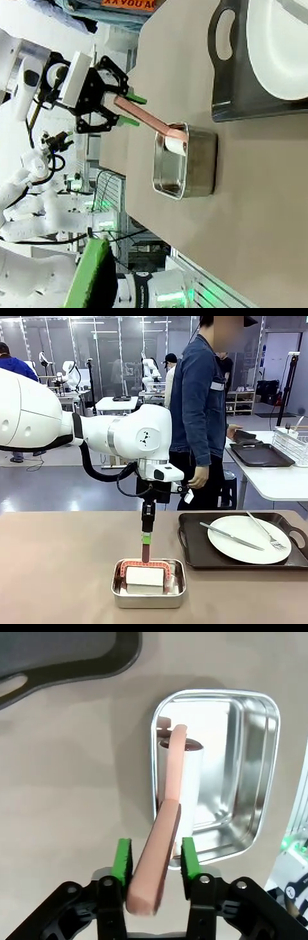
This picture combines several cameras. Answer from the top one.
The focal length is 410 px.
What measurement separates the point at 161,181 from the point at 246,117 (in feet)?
0.999

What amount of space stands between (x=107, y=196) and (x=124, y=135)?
50.2 centimetres

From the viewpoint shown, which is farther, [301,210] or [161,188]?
[161,188]

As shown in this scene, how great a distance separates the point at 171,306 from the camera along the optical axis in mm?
1081

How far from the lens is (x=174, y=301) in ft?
3.552

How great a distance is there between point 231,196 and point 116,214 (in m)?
1.725

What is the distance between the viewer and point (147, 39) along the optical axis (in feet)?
3.868

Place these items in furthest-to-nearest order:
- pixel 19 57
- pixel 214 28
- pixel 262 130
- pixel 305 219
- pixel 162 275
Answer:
pixel 162 275 → pixel 214 28 → pixel 19 57 → pixel 262 130 → pixel 305 219

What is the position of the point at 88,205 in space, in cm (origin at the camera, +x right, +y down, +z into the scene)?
(-51.3, 39.0, 310.1)

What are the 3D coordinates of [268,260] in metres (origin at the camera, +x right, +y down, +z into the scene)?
(0.140, 0.136, 0.488)

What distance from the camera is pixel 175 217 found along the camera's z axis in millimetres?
826

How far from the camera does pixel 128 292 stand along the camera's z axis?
3.511ft

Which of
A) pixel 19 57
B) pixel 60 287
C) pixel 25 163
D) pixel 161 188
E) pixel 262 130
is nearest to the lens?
pixel 262 130

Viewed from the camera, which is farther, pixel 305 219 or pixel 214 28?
pixel 214 28

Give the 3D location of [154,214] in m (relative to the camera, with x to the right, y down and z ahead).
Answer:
(-0.001, 0.144, 0.974)

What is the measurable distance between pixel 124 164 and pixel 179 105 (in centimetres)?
147.7

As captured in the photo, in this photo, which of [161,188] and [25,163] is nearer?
[161,188]

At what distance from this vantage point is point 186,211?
30.47 inches

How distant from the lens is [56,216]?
7.124 ft

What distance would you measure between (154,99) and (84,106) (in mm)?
415

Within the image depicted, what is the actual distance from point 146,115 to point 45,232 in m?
1.627

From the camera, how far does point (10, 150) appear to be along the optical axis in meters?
4.845

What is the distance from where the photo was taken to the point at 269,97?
50.6 cm
